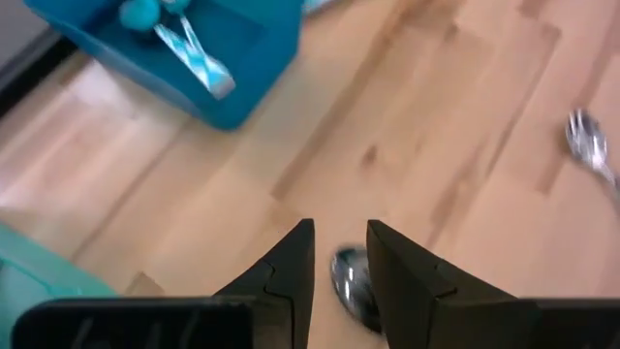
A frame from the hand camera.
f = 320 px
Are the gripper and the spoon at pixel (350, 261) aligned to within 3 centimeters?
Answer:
no
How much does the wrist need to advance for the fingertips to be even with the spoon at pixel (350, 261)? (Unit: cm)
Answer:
8.7
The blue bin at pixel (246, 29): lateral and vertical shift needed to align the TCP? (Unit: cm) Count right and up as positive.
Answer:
-7.1, +8.5
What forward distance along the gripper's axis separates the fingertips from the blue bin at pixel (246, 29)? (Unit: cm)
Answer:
21.4
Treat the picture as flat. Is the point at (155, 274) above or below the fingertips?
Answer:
below
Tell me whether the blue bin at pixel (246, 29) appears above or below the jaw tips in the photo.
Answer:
above
